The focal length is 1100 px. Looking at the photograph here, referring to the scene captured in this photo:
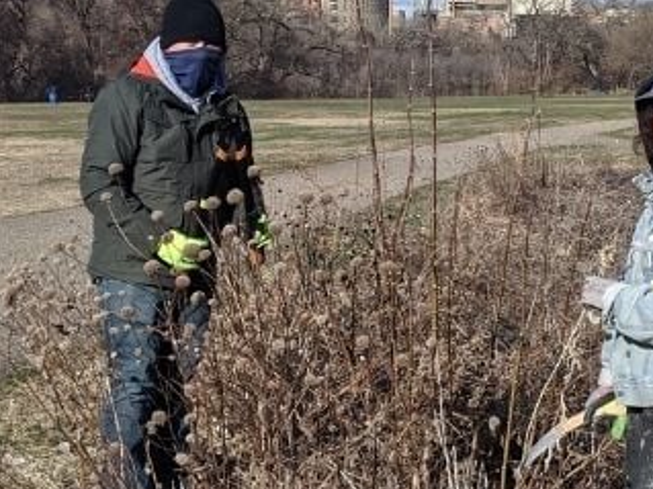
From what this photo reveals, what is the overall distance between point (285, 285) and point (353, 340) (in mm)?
248

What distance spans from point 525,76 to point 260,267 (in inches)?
99.5

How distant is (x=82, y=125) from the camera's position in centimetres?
2736

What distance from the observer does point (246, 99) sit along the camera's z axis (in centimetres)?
5042

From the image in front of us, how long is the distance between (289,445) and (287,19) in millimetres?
54192

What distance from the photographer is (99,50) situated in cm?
5476

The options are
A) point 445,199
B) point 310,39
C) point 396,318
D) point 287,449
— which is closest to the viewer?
point 287,449

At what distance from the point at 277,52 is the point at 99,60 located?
854 centimetres

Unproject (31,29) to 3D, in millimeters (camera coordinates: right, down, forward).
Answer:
(-13691, -10059, 53459)

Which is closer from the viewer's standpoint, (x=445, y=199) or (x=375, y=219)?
(x=375, y=219)

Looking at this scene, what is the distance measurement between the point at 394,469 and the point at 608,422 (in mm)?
716

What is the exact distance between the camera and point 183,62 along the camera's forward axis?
363 centimetres

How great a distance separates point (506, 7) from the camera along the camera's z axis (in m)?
5.52

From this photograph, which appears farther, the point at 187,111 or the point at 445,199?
the point at 445,199

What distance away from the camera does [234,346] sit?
306 cm

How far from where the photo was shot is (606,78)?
17.2 m

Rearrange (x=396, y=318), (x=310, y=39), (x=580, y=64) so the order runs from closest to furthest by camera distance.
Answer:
(x=396, y=318) → (x=580, y=64) → (x=310, y=39)

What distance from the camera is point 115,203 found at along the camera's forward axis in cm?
348

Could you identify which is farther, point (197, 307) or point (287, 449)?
point (197, 307)

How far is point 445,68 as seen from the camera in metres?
45.9

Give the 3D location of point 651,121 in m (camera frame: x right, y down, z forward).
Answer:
(0.83, -0.32, 2.76)

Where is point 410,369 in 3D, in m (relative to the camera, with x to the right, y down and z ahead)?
(0.23, 0.34, 3.01)

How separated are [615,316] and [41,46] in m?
53.0
